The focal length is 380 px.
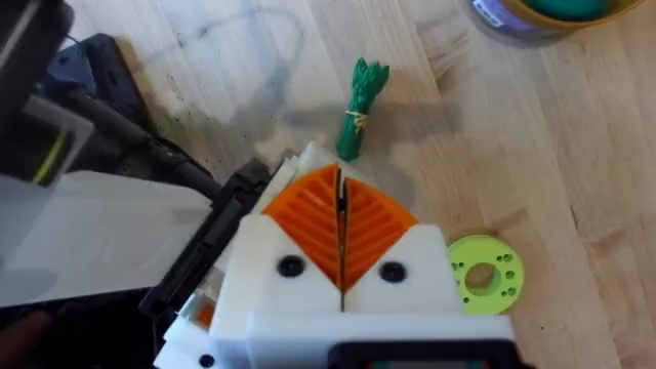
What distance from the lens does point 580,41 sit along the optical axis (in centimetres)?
37.3

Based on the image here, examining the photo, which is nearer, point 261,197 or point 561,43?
point 261,197

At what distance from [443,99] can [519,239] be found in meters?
0.173

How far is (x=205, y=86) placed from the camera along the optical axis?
1.279ft

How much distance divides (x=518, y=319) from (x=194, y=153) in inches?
15.84

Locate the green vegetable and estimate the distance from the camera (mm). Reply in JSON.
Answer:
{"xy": [359, 103], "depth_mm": 367}

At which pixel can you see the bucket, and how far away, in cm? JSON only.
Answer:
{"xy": [518, 15], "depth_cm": 29.4}

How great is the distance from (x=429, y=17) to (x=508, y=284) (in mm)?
287

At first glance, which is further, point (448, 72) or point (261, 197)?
point (448, 72)

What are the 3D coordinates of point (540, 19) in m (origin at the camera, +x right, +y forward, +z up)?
(0.155, 0.280, 0.119)

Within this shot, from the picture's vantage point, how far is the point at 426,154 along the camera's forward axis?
15.54 inches

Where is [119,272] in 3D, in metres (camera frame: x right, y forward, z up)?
(-0.103, 0.180, -0.045)

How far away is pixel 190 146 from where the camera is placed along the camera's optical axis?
40.0 centimetres

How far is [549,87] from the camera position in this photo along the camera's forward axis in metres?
0.381

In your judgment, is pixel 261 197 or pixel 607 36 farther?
pixel 607 36

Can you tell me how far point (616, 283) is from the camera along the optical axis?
0.412 meters

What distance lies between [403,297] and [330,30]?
0.317m

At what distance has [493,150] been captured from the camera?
1.287 ft

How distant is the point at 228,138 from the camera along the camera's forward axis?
1.306 ft
